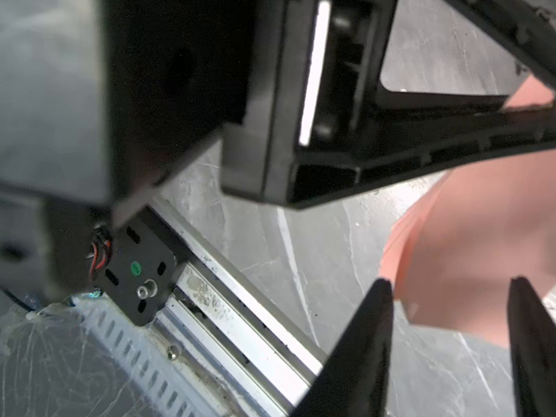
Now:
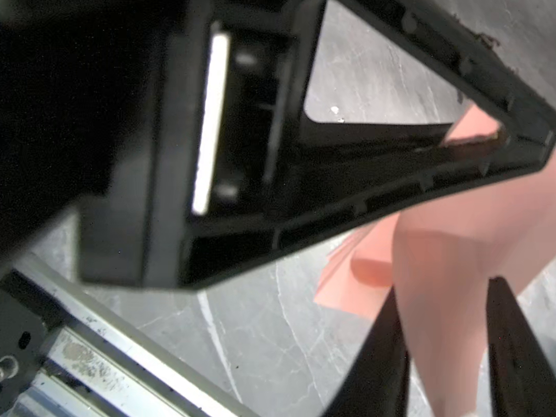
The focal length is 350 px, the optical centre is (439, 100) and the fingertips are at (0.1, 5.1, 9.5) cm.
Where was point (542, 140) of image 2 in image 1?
out of view
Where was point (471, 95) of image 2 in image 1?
[528, 64]
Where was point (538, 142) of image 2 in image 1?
out of view
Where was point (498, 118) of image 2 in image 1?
[553, 87]
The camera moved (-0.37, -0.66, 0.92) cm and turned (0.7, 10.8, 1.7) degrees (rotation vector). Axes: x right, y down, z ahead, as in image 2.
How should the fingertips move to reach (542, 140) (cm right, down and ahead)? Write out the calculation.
Match in image 1: out of view, so can't triangulate
Depth by eye ≈ 8.9 cm
Right of the camera = (x - centre x) * depth / focal length = (542 - 439) * 8.9 / 350 = 2.6 cm
Down from the camera = (y - centre y) * depth / focal length = (140 - 100) * 8.9 / 350 = 1.0 cm
From the fingertips = (right, down, depth) - fingertips = (2.6, 1.0, 8.9) - (0.1, 5.1, 9.5) = (2.5, -4.1, -0.6) cm
Is that point where the fingertips would close? no
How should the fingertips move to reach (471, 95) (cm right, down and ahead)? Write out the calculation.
Match in image 1: (528, 64)
Lens distortion: small, but non-square pixels can throw off triangulation
Depth by eye ≈ 7.6 cm
Right of the camera = (x - centre x) * depth / focal length = (471 - 439) * 7.6 / 350 = 0.7 cm
Down from the camera = (y - centre y) * depth / focal length = (95 - 100) * 7.6 / 350 = -0.1 cm
From the fingertips = (right, down, depth) - fingertips = (0.7, -0.1, 7.6) - (0.1, 5.1, 9.5) = (0.6, -5.2, -1.9) cm
Is that point where the fingertips would close? no
